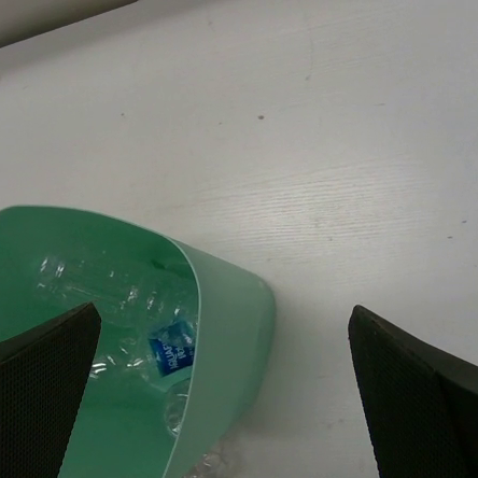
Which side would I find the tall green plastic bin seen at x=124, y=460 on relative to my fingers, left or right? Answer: left
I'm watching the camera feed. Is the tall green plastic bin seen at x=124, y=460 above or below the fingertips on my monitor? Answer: below
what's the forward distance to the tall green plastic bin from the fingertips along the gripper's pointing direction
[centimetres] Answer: around 1.5 centimetres
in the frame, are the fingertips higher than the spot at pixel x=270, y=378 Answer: yes
